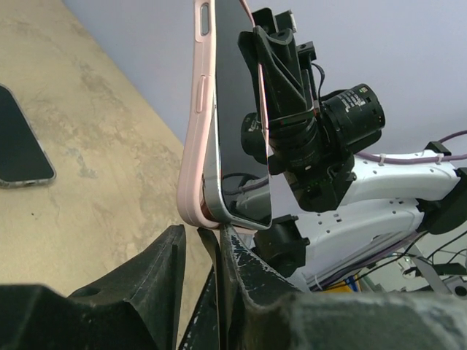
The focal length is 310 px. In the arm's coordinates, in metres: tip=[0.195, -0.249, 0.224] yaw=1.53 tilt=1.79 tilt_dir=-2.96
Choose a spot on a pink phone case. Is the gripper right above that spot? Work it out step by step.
Pink phone case: pixel (193, 131)
Where the gripper would land: (200, 230)
Gap right in the picture ≈ -0.034 m
Gap up in the picture ≈ 0.011 m
Picture right, in the arm's axes = (cos(yaw), sin(yaw)) = (cos(1.53), sin(1.53)) = (0.041, 0.999)
Picture up, in the arm's axes = (-sin(yaw), cos(yaw)) = (-0.999, 0.041)
Move = gap right × picture right + gap up × picture up = -0.034 × (0.041, 0.999) + 0.011 × (-0.999, 0.041) = (-0.012, -0.034) m
Goal = tip + move = (0.195, -0.249) + (-0.012, -0.034) = (0.183, -0.283) m
Distance to move = √((-0.012)² + (-0.034)²) = 0.036 m
Lined up (within 0.02 m)? 0.036 ≥ 0.02, so no
